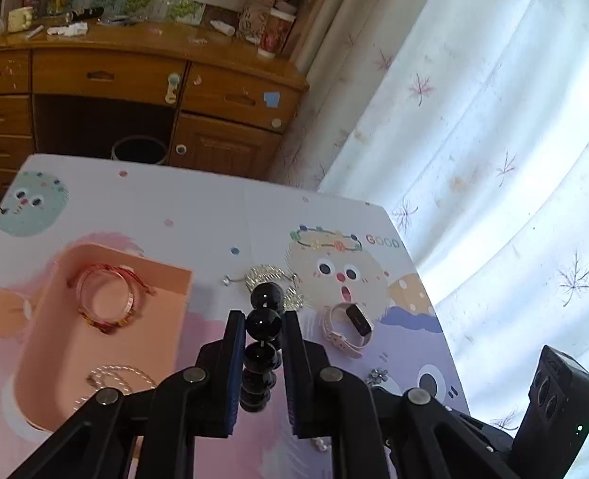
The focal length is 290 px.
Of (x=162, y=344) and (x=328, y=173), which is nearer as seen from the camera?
(x=162, y=344)

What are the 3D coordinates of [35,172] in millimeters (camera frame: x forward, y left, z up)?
(279, 365, 98)

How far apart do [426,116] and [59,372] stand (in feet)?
2.23

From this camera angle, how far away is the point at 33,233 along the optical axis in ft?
0.77

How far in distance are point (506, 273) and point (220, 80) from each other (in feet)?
2.56

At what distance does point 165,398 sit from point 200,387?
0.036ft

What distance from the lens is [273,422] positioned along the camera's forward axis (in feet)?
0.79

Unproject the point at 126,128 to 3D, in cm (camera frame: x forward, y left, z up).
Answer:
(73.5, 50.9, 34.6)

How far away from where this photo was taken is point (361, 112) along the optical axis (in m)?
0.59

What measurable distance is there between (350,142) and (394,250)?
0.24 m

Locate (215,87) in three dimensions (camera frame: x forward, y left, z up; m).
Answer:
(0.700, 0.208, 0.421)

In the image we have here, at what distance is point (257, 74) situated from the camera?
0.70m

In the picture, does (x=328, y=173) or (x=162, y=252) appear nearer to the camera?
(x=162, y=252)

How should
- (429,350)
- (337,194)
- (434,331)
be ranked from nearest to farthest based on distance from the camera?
1. (429,350)
2. (434,331)
3. (337,194)

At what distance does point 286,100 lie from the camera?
0.78 m

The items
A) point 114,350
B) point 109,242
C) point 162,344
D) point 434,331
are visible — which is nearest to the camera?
point 114,350

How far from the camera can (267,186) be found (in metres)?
0.47

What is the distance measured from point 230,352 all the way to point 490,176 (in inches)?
18.35

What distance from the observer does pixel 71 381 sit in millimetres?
175

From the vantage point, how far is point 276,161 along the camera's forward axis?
94.0 cm

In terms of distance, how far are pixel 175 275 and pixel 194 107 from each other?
2.130 feet

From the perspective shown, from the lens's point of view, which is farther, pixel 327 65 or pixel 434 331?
pixel 327 65

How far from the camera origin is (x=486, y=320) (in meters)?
0.36
